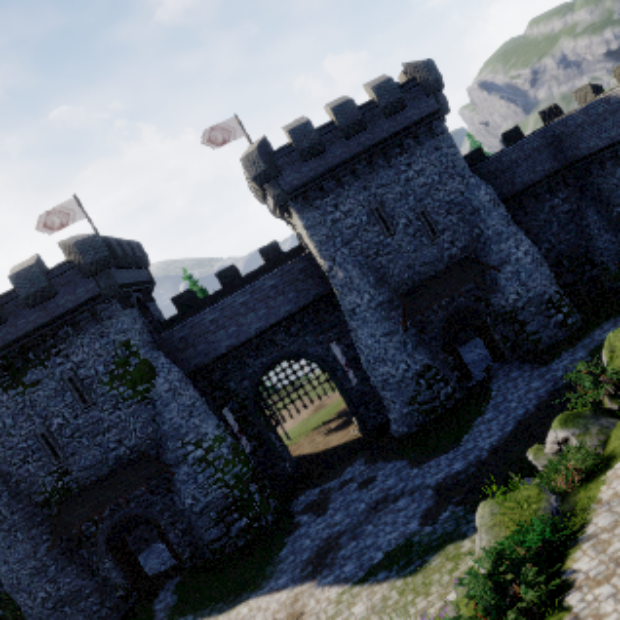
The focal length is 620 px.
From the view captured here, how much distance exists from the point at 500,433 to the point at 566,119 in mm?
18626

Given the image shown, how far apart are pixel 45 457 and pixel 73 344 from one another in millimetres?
5542

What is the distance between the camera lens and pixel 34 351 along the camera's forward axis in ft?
109

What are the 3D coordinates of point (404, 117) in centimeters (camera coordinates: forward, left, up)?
(3282, -526, 1061)

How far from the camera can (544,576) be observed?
41.7 feet

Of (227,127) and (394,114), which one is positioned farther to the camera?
(227,127)

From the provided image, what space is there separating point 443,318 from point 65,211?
969 inches

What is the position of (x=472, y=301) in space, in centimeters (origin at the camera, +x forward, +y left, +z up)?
(3431, -931, 61)

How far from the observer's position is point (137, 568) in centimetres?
3532

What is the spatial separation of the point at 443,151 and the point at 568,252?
10.3 meters

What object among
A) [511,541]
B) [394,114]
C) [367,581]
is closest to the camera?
[511,541]

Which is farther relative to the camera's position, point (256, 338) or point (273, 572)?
point (256, 338)

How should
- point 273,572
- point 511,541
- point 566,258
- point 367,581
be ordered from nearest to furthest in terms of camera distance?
point 511,541 < point 367,581 < point 273,572 < point 566,258

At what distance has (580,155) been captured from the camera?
3374 cm

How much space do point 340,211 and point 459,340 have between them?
1462cm

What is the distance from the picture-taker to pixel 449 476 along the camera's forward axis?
26.4 metres

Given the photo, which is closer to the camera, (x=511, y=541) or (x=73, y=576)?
(x=511, y=541)

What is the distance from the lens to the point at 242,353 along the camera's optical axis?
37160 mm

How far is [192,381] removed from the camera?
37.1m

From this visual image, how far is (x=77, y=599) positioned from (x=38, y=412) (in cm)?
900

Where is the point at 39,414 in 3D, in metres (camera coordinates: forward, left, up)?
(33.57, 12.68, -4.74)

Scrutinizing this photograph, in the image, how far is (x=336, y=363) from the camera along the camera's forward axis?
37500mm

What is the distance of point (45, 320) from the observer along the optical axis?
3267 cm
